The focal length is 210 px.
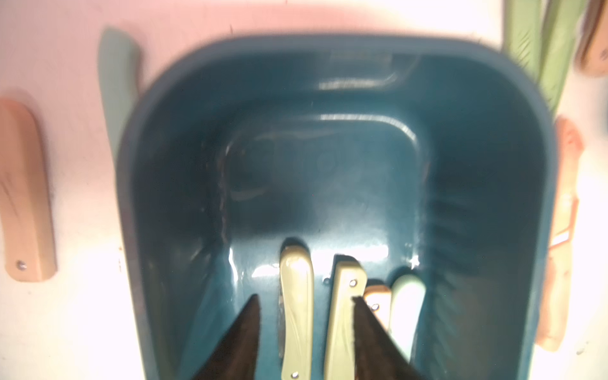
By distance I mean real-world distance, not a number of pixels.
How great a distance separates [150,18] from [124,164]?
0.316 ft

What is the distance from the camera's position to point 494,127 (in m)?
0.100

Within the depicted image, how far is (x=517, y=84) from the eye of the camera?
0.264 feet

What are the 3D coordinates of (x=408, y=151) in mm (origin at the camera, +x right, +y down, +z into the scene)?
(67, -24, 138)

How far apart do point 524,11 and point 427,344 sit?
213mm

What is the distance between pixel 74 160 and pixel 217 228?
9.1cm

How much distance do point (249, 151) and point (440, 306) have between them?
16.0cm

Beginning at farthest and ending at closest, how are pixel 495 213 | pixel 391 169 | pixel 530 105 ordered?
pixel 391 169 > pixel 495 213 > pixel 530 105

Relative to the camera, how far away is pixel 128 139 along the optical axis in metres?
0.072

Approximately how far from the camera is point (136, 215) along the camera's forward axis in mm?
76

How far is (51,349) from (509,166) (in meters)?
0.291

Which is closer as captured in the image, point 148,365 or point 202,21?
point 148,365

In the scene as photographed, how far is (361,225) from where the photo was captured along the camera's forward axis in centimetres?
14.5

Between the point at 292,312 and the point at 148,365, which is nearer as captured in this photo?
the point at 148,365

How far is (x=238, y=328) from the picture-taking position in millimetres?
74

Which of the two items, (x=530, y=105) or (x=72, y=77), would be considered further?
(x=72, y=77)

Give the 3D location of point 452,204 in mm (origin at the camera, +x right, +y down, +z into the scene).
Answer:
(90, 8, 130)

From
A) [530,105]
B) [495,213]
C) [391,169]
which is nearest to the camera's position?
[530,105]

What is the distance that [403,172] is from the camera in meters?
0.140

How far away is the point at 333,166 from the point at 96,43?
14.9cm

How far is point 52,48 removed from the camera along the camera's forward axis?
116 millimetres

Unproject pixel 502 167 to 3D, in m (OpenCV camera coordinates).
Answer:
(0.095, -0.010, 0.102)

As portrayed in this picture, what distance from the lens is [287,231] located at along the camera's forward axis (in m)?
0.142
